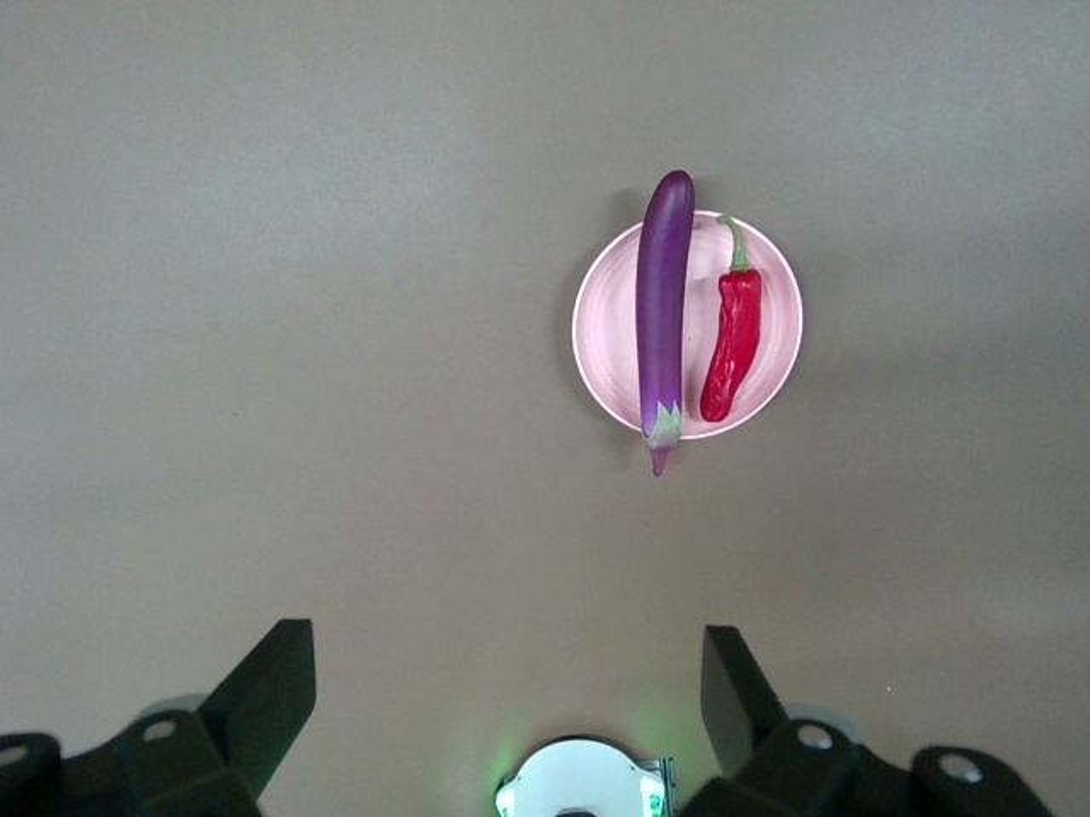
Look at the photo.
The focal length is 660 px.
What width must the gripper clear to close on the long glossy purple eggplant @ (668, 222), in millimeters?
Just about 36 mm.
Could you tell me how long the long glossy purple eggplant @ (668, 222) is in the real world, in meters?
I make the long glossy purple eggplant @ (668, 222) about 0.233 m.
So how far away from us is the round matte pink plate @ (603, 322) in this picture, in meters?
Estimated at 0.584 m.
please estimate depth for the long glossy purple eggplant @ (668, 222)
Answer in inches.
The long glossy purple eggplant @ (668, 222) sits about 19.9 in away.
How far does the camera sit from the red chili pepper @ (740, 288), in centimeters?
It's 54.0 cm away.
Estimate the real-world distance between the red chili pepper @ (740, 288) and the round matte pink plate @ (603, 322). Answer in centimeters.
Roughly 11.9 cm.
